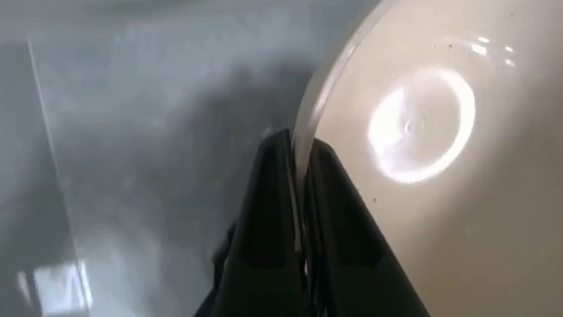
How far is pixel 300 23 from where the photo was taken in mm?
675

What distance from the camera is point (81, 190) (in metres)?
0.660

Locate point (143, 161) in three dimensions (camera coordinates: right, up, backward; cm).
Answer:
(-23.7, -0.6, -66.9)

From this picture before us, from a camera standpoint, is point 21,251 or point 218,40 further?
point 218,40

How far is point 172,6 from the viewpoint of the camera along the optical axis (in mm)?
463

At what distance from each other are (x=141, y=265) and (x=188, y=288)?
0.095 m

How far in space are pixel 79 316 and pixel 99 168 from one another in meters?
0.261

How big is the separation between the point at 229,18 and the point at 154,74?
0.155 m

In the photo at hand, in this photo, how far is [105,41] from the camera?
634mm

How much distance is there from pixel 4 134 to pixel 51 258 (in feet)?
0.681

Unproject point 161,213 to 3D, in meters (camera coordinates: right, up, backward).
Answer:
(-0.212, -0.098, -0.686)

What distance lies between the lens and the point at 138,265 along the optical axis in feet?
2.275

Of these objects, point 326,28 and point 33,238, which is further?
point 326,28

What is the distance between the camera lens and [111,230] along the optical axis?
677 millimetres

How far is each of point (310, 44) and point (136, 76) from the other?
298 millimetres

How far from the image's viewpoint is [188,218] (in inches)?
27.36

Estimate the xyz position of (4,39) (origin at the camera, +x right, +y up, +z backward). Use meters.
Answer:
(-0.356, 0.153, -0.493)

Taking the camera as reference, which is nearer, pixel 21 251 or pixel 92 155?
pixel 21 251

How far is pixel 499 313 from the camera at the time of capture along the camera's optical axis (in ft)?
0.553

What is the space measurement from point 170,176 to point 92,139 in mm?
141

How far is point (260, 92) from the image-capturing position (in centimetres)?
68.1
